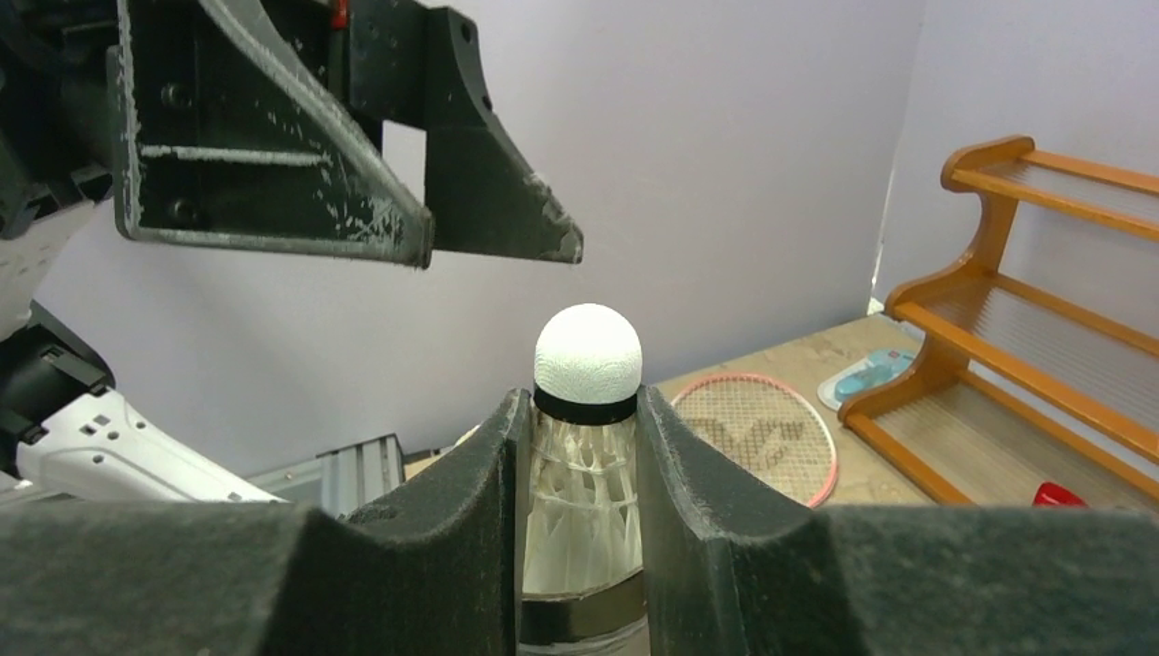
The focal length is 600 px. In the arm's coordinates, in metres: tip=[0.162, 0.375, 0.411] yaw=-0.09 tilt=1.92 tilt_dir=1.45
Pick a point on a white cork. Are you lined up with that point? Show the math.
White cork: at (589, 361)
Spot straight below the gripper: (584, 398)
Error right in the image ≈ 0.003 m
Error up in the image ≈ -0.010 m (measured in the arm's xy plane; from this camera angle, the point appears above the landing spot)
Image right, in the arm's axes = (cos(yaw), sin(yaw)) = (cos(-0.09), sin(-0.09)) = (0.996, -0.090)
Image up, in the arm's axes = (-sin(yaw), cos(yaw)) = (0.090, 0.996)
Move = error right × image right + error up × image up = 0.003 × (0.996, -0.090) + (-0.010) × (0.090, 0.996) = (0.002, -0.010) m
Target = tip + move = (0.162, 0.375) + (0.002, -0.010) = (0.164, 0.365) m
Length of the move = √(0.002² + (-0.010)²) = 0.010 m
Lined up (within 0.02 m)? 0.010 < 0.02, so yes
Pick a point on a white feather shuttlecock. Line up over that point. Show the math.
White feather shuttlecock: at (581, 556)
Spot straight below the gripper: (584, 398)
Error right in the image ≈ -0.004 m
Error up in the image ≈ -0.025 m
Image right, in the arm's axes = (cos(yaw), sin(yaw)) = (cos(-0.09), sin(-0.09)) = (0.996, -0.090)
Image up, in the arm's axes = (-sin(yaw), cos(yaw)) = (0.090, 0.996)
Move = error right × image right + error up × image up = -0.004 × (0.996, -0.090) + (-0.025) × (0.090, 0.996) = (-0.006, -0.025) m
Target = tip + move = (0.162, 0.375) + (-0.006, -0.025) = (0.156, 0.350) m
Length of the move = √((-0.006)² + (-0.025)²) = 0.026 m
Lined up before moving (within 0.02 m)? 0.026 ≥ 0.02, so no
